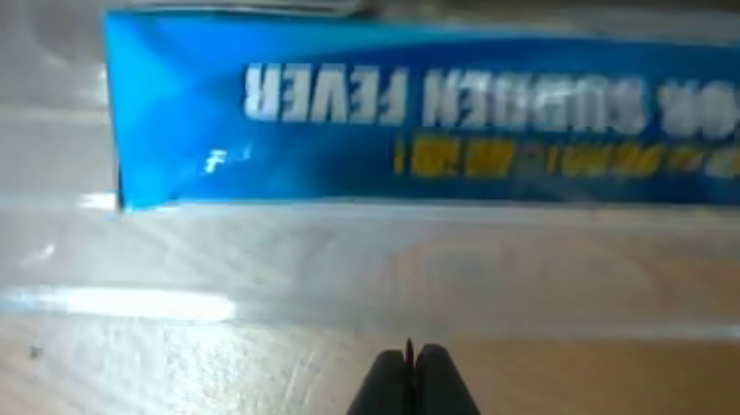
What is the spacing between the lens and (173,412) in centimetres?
21.7

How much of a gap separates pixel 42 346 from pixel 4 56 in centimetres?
9.1

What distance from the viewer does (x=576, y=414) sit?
0.212 meters

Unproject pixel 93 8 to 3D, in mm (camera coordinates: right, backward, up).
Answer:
(-75, -176, 54)

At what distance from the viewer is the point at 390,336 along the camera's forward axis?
0.674 ft

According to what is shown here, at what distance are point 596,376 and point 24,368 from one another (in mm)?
183

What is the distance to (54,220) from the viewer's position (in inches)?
7.73

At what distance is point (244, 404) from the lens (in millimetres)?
215

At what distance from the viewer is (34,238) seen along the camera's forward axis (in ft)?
0.651

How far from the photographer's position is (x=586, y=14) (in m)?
0.168

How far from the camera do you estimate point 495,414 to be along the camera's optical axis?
0.214m

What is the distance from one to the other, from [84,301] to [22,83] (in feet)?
0.222

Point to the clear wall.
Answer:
(380, 234)

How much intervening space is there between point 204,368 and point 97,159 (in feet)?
0.241

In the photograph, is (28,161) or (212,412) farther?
(212,412)

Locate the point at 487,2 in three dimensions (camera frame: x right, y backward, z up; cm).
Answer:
(3.2, -17.0, 5.6)

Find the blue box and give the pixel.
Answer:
(576,107)
